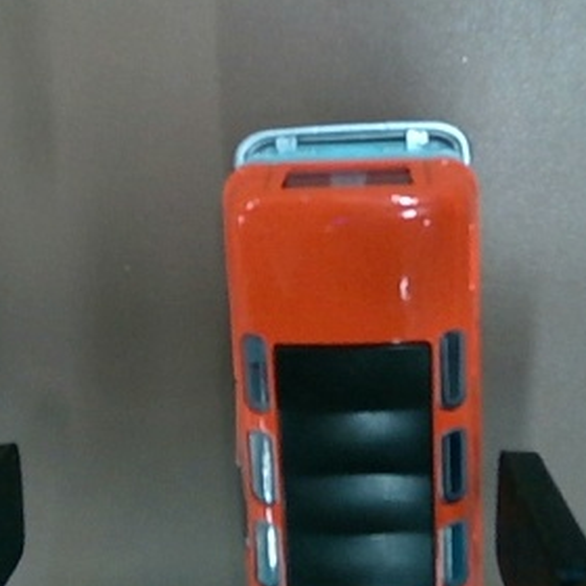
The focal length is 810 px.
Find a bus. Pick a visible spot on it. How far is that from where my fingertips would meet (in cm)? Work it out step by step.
Where the fingertips would meet: at (267, 472), depth ≈ 16.4 cm
Bus: at (350, 220), depth ≈ 14.1 cm
Forward = object depth - fingertip depth = 14.1 - 16.4 = -2.3 cm
Right of the fingertips ≈ 1.6 cm
Down from the fingertips ≈ -5.2 cm
Straight-line distance = √(forward² + right² + down²) = √((-2.3)² + 1.6² + (-5.2)²) = 5.9 cm
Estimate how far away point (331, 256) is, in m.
0.14
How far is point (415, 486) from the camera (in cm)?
14.5
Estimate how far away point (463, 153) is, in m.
0.19
